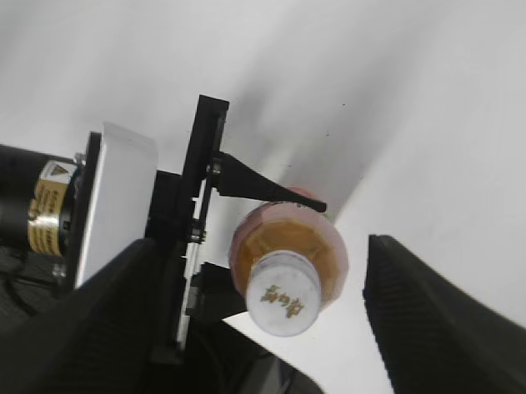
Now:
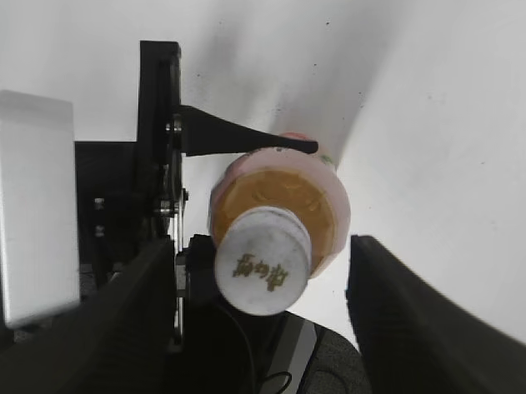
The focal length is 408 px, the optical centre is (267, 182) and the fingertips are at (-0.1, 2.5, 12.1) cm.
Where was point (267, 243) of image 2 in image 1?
[291, 279]
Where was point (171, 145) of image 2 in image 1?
[208, 184]
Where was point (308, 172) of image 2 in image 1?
[320, 228]
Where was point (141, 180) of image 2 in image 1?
[180, 208]
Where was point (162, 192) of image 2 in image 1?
[194, 221]
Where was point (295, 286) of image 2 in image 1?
[308, 317]
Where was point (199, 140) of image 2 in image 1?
[231, 184]
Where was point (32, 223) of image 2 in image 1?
[114, 225]
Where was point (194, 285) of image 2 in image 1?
[205, 306]
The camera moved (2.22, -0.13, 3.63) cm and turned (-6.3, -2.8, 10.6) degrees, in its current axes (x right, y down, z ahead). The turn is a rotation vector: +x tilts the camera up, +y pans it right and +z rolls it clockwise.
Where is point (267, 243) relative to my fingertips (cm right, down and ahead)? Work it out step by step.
In image 1: (291, 279)
Lens distortion: small
Corrected for the turn = (291, 279) rotated by (6.3, 2.8, -10.6) degrees = (323, 225)
Disparity in x = 323 - 267 = 56 px
Pixels from centre = 323 - 267 = 56 px
Depth = (focal length × move right - pixels from centre × move ahead) / disparity = (408 × 2.22 - 56 × 3.63) / 56 = (905.76 - 203.28) / 56 = 702.48 / 56 = 12.5 cm
Right of the camera = (x - centre x) × depth / focal length = (267 - 267) × 12.5 / 408 = 0.0 cm
Down from the camera = (y - centre y) × depth / focal length = (243 - 182) × 12.5 / 408 = 1.9 cm
Offset = (right, down, depth) - fingertips = (0.0, 1.9, 12.5) - (-0.1, 2.5, 12.1) = (0.1, -0.6, 0.4) cm
Between the fingers? maybe
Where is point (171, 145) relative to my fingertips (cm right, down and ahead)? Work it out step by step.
In image 1: (208, 184)
Lens distortion: small
Corrected for the turn = (208, 184) rotated by (6.3, 2.8, -10.6) degrees = (225, 148)
Disparity in x = 225 - 171 = 54 px
Pixels from centre = 225 - 267 = -42 px
Depth = (focal length × move right - pixels from centre × move ahead) / disparity = (408 × 2.22 - (-42) × 3.63) / 54 = (905.76 - (-152.46)) / 54 = 1058.22 / 54 = 19.6 cm
Right of the camera = (x - centre x) × depth / focal length = (171 - 267) × 19.6 / 408 = -4.6 cm
Down from the camera = (y - centre y) × depth / focal length = (145 - 182) × 19.6 / 408 = -1.8 cm
Offset = (right, down, depth) - fingertips = (-4.6, -1.8, 19.6) - (-0.1, 2.5, 12.1) = (-4.5, -4.3, 7.5) cm
Between the fingers? no
